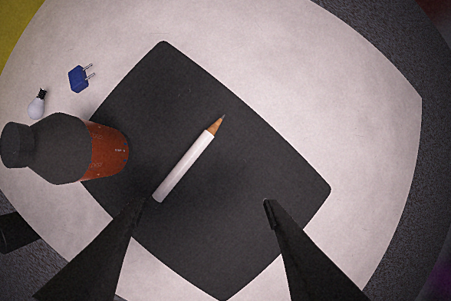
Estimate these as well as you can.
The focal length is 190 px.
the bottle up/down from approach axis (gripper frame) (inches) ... up: 1.4
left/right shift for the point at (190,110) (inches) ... left: 0.8
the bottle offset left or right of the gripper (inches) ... left: 4.0
